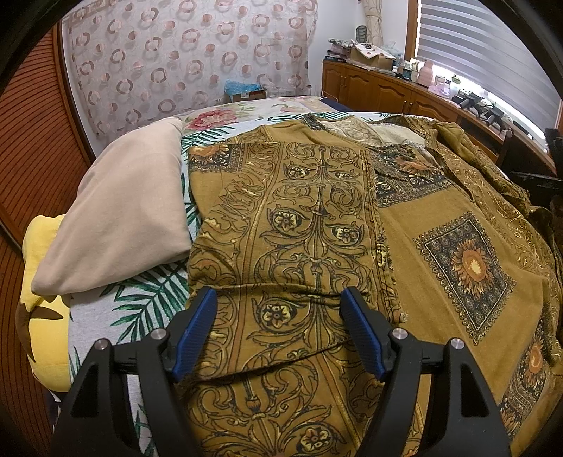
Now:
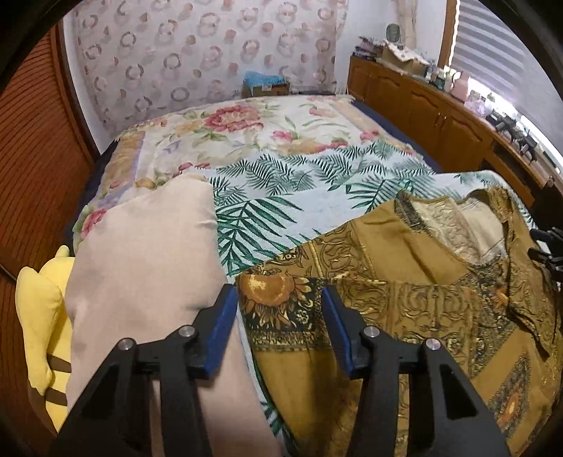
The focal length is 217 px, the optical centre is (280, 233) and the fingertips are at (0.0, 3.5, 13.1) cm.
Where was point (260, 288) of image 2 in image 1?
[199, 150]
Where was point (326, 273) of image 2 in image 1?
[239, 142]
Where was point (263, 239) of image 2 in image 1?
[208, 140]
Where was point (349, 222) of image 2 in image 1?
[261, 126]
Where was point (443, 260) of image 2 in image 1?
[340, 142]
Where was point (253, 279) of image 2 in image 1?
[196, 147]
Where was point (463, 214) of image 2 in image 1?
[369, 125]
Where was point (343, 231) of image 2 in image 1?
[256, 130]
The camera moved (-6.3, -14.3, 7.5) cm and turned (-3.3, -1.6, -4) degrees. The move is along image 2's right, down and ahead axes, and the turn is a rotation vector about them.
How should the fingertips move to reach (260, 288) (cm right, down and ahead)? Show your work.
Match in image 1: (199, 150)
Lens distortion: too large to triangulate
Estimated depth ≈ 13.4 cm
Right of the camera = (x - centre x) * depth / focal length = (260 - 280) * 13.4 / 217 = -1.2 cm
Down from the camera = (y - centre y) * depth / focal length = (288 - 233) * 13.4 / 217 = 3.4 cm
From the fingertips = (right, down, depth) - fingertips = (-1.2, 3.4, 13.4) - (0.0, 3.5, 13.1) = (-1.2, -0.1, 0.3) cm
Between the fingers? yes
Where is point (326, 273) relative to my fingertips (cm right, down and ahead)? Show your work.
Match in image 1: (239, 142)
Lens distortion: too large to triangulate
Estimated depth ≈ 14.5 cm
Right of the camera = (x - centre x) * depth / focal length = (326 - 280) * 14.5 / 217 = 3.1 cm
Down from the camera = (y - centre y) * depth / focal length = (273 - 233) * 14.5 / 217 = 2.7 cm
From the fingertips = (right, down, depth) - fingertips = (3.1, 2.7, 14.5) - (0.0, 3.5, 13.1) = (3.1, -0.8, 1.4) cm
Between the fingers? no
